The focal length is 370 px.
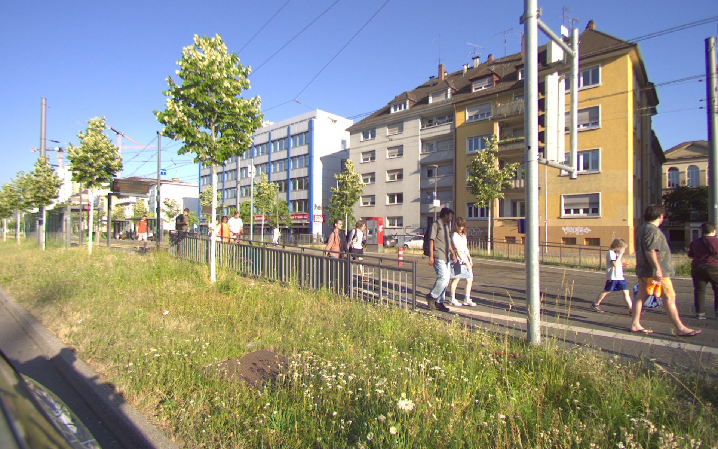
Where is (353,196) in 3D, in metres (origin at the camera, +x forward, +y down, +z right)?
(25.56, -1.76, -0.02)

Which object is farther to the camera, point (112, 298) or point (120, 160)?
point (120, 160)

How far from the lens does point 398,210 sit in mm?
44095

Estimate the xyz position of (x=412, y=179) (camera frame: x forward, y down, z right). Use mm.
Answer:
(42879, -4951, 6758)

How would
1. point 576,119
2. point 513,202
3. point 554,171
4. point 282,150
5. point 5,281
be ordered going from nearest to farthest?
point 576,119 < point 5,281 < point 554,171 < point 513,202 < point 282,150

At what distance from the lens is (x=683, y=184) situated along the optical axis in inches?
3048

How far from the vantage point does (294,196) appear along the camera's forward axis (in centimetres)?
5731

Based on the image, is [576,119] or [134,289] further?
[134,289]

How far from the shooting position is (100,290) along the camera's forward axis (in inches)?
297

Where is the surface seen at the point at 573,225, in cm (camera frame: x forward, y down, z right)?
(2964, 16, 1746)

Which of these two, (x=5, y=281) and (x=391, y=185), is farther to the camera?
(x=391, y=185)

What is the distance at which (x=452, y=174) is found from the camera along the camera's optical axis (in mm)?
41027

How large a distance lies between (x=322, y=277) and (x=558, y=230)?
93.8 ft

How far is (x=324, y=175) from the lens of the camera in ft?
186

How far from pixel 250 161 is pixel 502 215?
31.5m

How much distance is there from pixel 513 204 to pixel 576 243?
7.16m

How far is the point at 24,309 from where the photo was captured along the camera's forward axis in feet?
21.1

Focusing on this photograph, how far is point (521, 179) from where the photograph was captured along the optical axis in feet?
115

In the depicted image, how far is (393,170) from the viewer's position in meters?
44.8

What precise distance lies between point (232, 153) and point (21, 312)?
14.8 feet

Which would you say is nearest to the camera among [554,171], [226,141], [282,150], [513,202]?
[226,141]

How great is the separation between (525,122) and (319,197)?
170ft

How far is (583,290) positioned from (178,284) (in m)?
9.69
